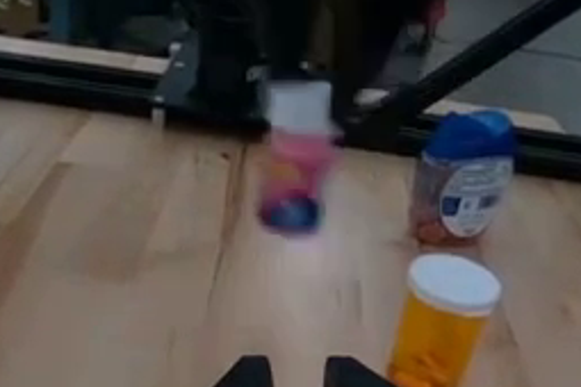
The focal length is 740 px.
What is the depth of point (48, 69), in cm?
70.9
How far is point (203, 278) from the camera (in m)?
0.46
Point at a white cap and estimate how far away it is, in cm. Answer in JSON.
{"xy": [449, 281], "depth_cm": 36.3}
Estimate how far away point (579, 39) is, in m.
4.11
